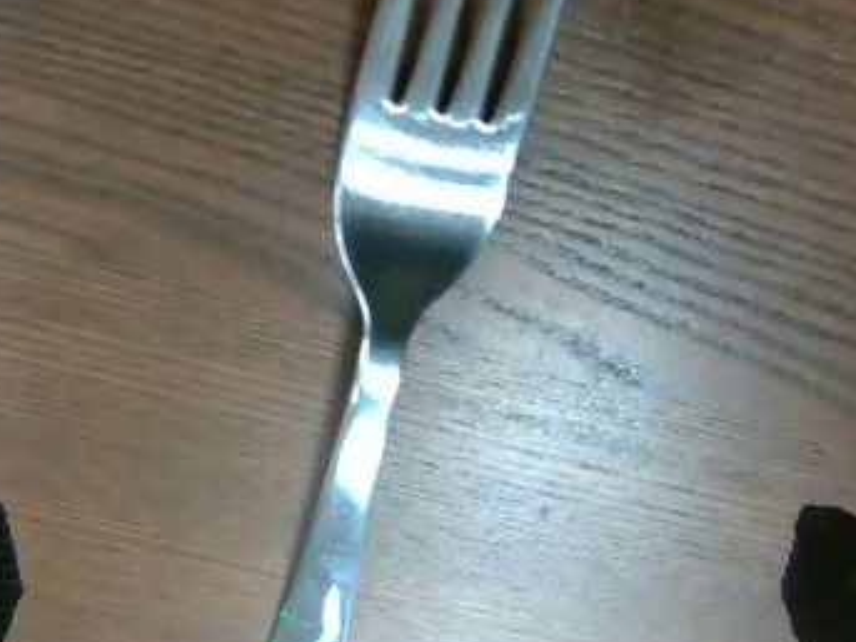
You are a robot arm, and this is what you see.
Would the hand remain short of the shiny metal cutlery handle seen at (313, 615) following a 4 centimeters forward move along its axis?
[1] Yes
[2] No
[1] Yes
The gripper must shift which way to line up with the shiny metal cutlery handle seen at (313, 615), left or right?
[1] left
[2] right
[1] left
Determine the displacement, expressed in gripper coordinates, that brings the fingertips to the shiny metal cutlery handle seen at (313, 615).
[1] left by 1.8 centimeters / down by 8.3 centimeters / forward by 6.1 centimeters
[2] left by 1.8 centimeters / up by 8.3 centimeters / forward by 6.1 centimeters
[1] left by 1.8 centimeters / down by 8.3 centimeters / forward by 6.1 centimeters
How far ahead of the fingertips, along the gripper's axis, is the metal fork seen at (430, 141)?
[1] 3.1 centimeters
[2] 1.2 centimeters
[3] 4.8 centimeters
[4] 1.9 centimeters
[3] 4.8 centimeters
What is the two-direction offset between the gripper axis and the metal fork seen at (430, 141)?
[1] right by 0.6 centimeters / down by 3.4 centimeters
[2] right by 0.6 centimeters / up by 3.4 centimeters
[2] right by 0.6 centimeters / up by 3.4 centimeters
